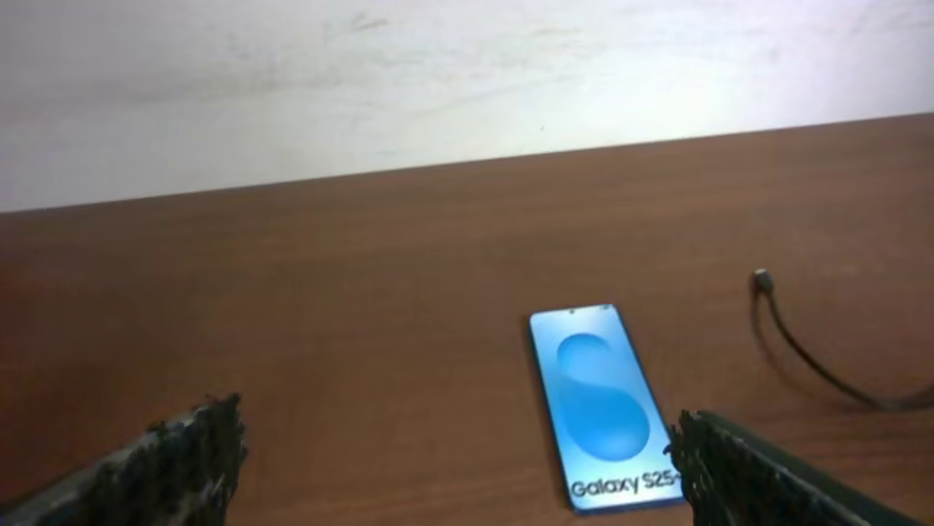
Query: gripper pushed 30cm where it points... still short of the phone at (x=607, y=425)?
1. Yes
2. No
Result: 2.
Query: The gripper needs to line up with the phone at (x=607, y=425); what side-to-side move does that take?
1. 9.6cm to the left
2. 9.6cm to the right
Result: 2.
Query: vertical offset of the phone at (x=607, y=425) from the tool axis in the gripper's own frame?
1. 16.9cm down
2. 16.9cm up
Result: 1.
